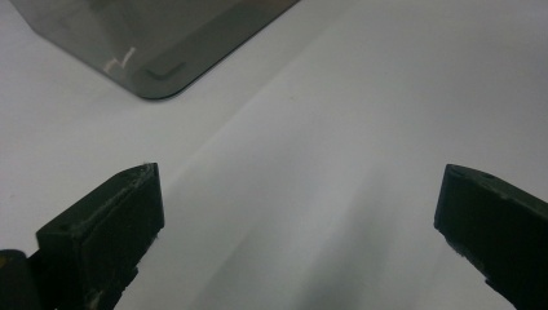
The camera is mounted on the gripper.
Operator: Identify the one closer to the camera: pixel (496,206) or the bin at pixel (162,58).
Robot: pixel (496,206)
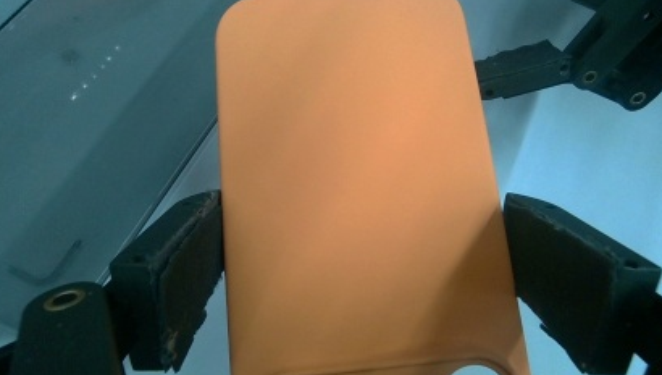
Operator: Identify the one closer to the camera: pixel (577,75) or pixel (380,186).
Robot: pixel (380,186)
